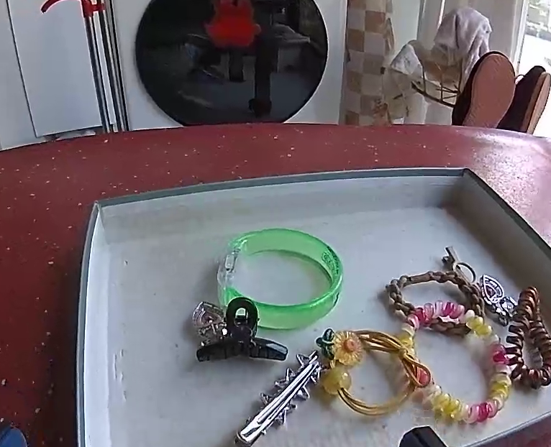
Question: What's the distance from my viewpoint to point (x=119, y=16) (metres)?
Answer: 0.964 m

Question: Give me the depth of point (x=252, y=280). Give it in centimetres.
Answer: 26.2 cm

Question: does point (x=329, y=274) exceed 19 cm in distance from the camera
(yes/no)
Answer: yes

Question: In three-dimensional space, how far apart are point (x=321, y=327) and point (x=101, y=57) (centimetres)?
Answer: 81.7 cm

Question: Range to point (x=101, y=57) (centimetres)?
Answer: 83.4 cm

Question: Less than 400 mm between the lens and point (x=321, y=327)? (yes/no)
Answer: yes

